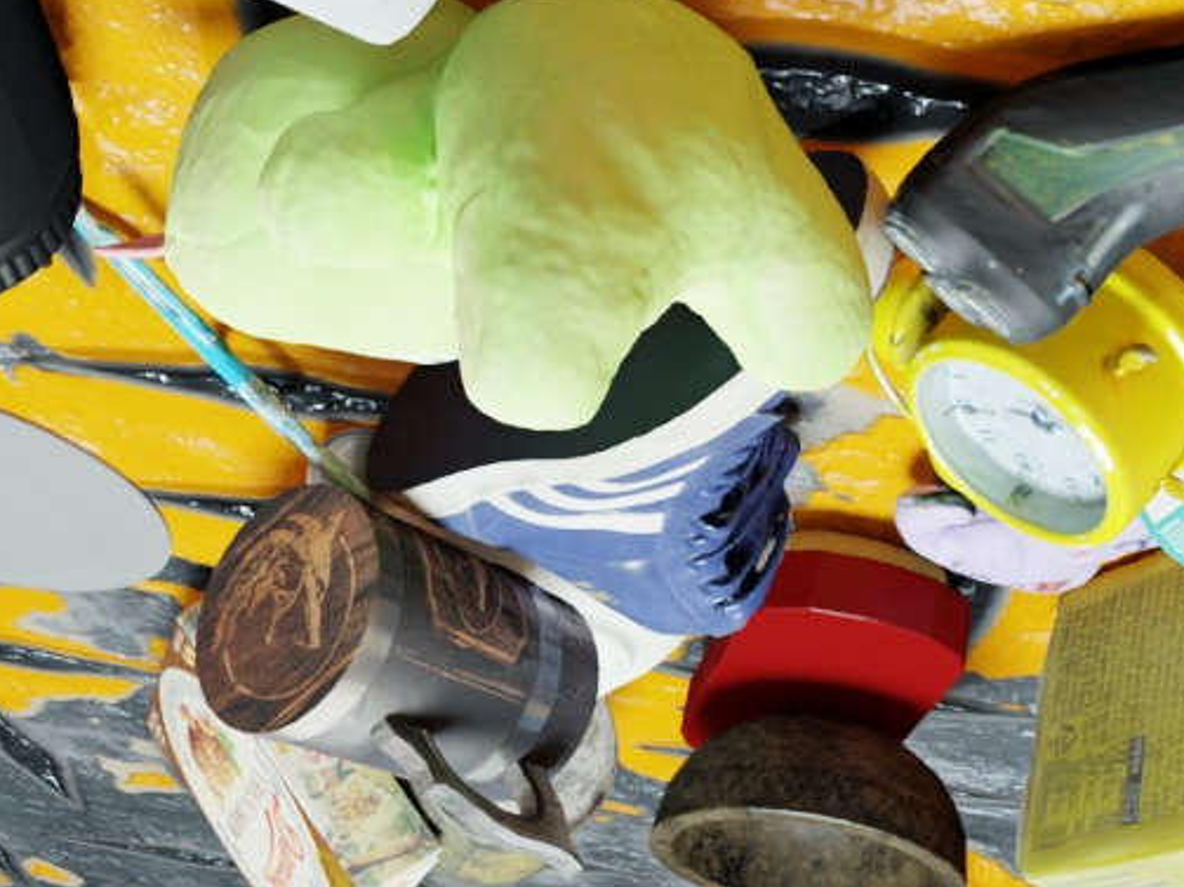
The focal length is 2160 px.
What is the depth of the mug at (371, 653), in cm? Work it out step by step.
Edges: (213, 571), (584, 743)
Actual size ≈ 13.0 cm
Apparent size = √((584 - 213)² + (743 - 571)²) = 409 px
Depth = focal length · actual size / apparent size = 2160 · 13.0 / 409 = 68.7 cm
